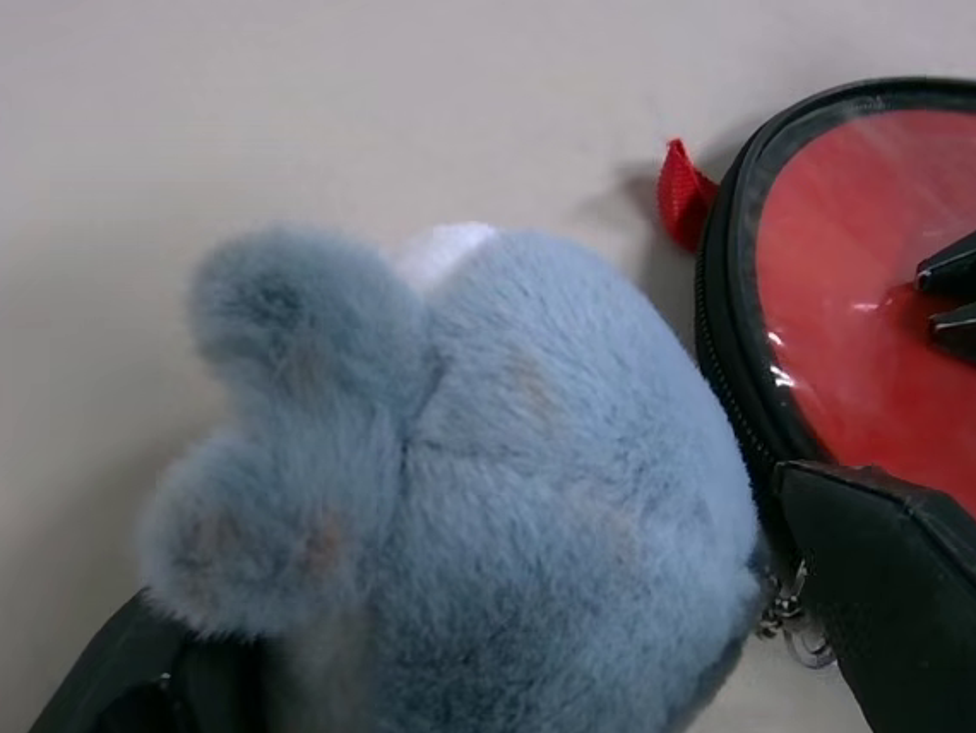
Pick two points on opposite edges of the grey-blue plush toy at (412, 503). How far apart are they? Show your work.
Physical size ≈ 6.6 cm
Edges: (171, 464), (756, 559)
Size in pixels = sqrt((756 - 171)^2 + (559 - 464)^2) = 593 px
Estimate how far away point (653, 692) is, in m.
0.07
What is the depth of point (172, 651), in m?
0.06
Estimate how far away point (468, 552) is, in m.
0.06
